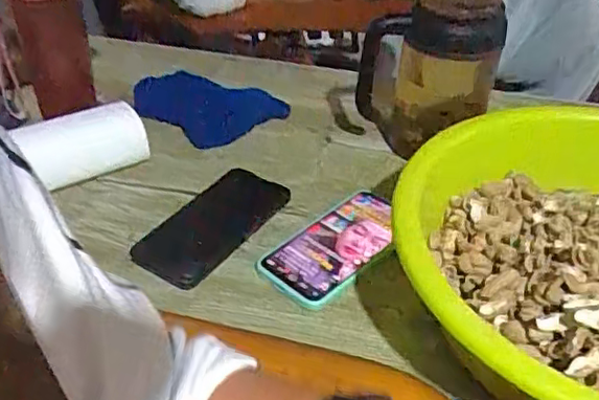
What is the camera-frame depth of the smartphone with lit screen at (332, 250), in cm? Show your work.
Opposite edges: (276, 286), (390, 205)
Actual size across the line of sight ≈ 12.7 cm
Size in the image = √((390 − 276)² + (286 − 205)²) = 140 px
Focal length ≈ 640 px
Depth = focal length × actual size ÷ size in the image = 640 × 12.7 ÷ 140 = 58.1 cm
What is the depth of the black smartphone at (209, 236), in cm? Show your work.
Opposite edges: (154, 275), (265, 178)
Actual size across the line of sight ≈ 14.1 cm
Size in the image = √((265 − 154)² + (275 − 178)²) = 147 px
Depth = focal length × actual size ÷ size in the image = 640 × 14.1 ÷ 147 = 61.4 cm
